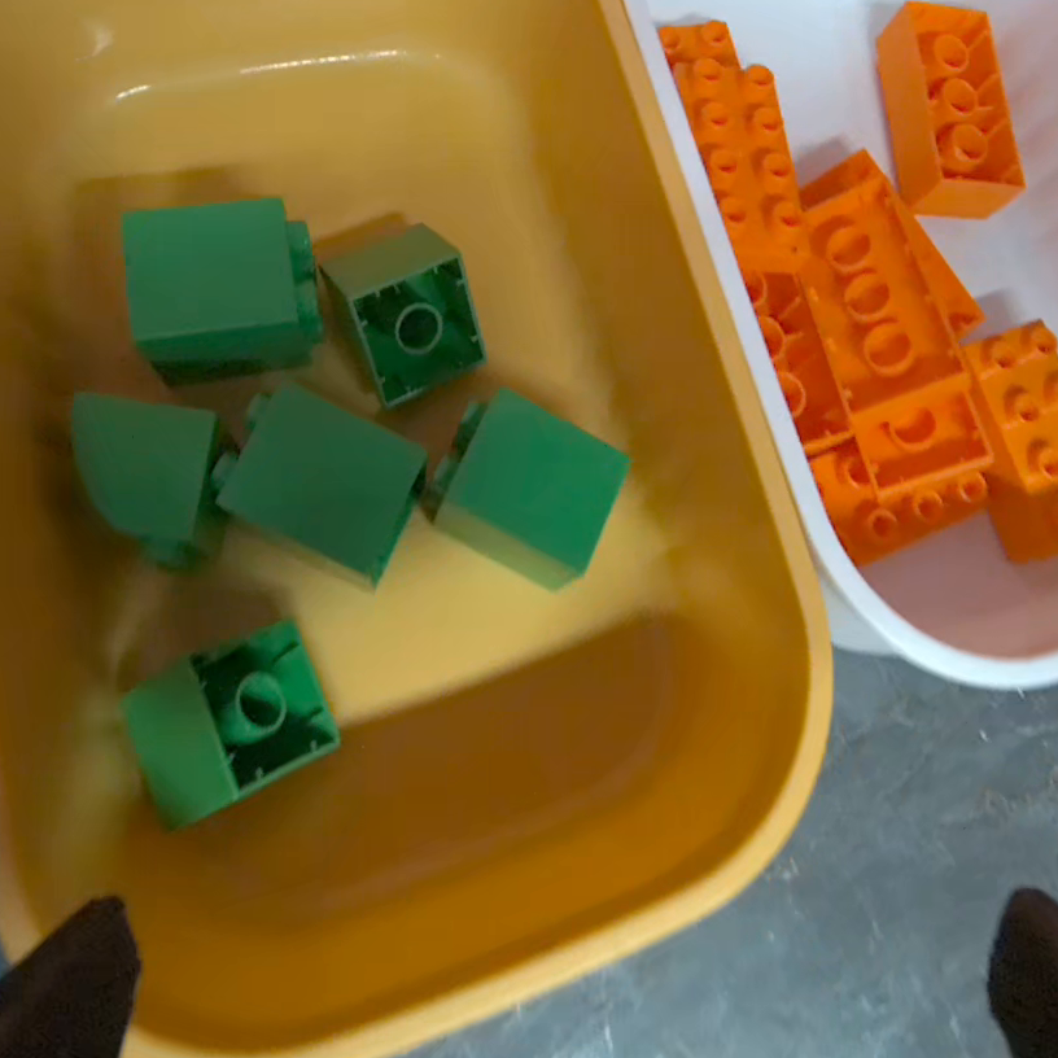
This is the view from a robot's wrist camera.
Q1. Which direction, right or left from the camera's perspective, does the orange brick at pixel <956, 157> travel if someone pushes it directly toward the green brick at pixel <533, 476>?
A1. left

Q2. Scanning this photo from bottom to top, which of the orange brick at pixel <956, 157> or the green brick at pixel <533, 476> do you reach last?
A2. the orange brick

Q3. Which would use up more space in a suitcase: the mustard yellow plastic tub at pixel <326, 22> or the orange brick at pixel <956, 157>?
A3. the mustard yellow plastic tub

Q4. Which would hide a smaller part of the camera image when carried close to the lens, the mustard yellow plastic tub at pixel <326, 22> or the orange brick at pixel <956, 157>?
A4. the orange brick

Q5. To stack the green brick at pixel <533, 476> on top of the orange brick at pixel <956, 157>, which way across the picture must the green brick at pixel <533, 476> be moved, left or right?
A5. right

